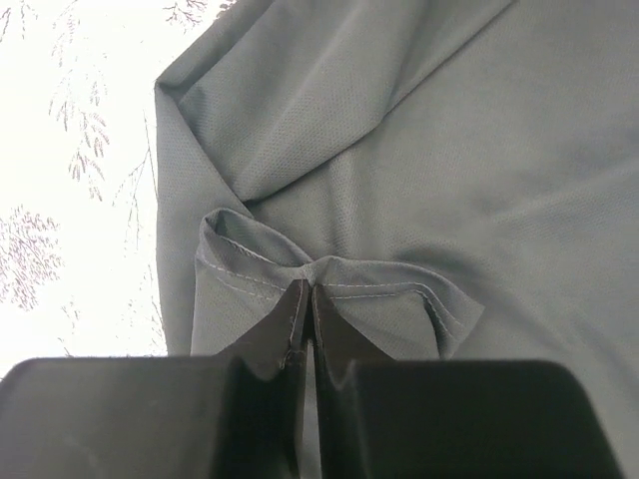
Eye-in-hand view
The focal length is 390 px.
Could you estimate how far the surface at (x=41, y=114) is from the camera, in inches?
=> 8.1 in.
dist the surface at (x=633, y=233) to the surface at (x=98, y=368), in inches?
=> 7.9 in.
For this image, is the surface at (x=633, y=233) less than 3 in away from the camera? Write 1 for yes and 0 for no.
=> 0
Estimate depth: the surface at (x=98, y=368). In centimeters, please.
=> 3.3 cm.
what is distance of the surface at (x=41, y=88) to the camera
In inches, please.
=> 8.1 in.
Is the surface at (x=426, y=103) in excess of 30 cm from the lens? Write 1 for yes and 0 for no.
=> 0
